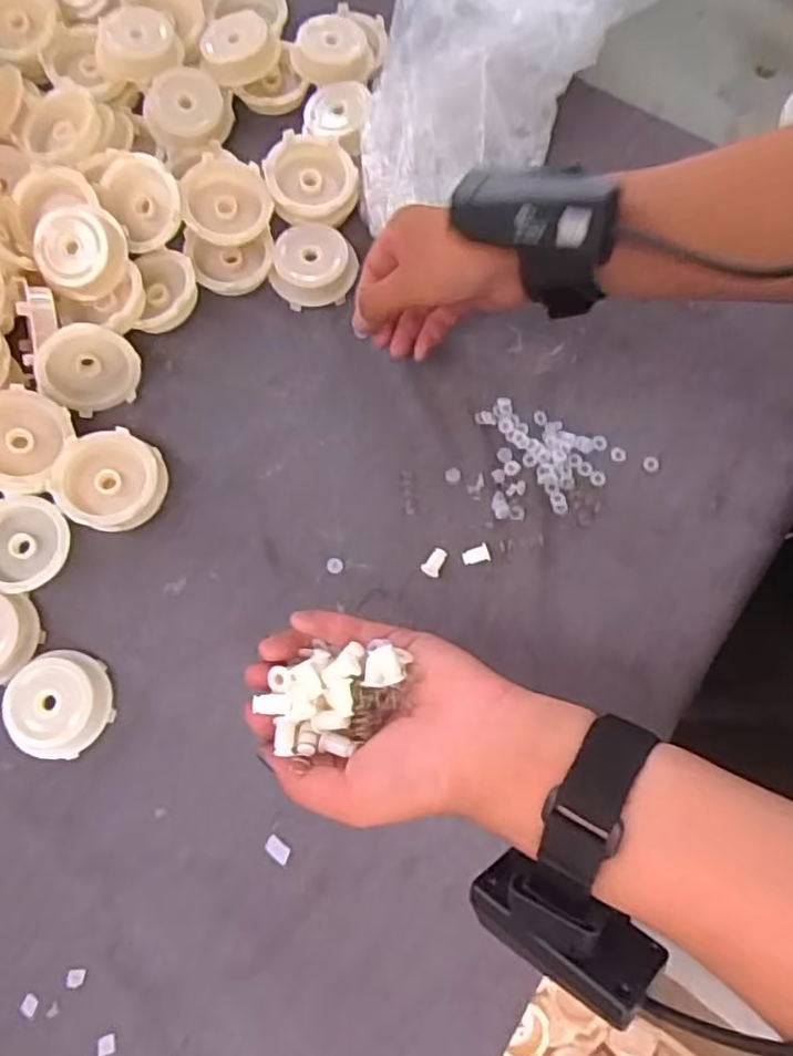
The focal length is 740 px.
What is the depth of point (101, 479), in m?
0.422
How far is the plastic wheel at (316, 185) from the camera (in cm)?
49.0
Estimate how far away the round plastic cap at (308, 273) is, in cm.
47.7
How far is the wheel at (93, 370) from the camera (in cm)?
45.0
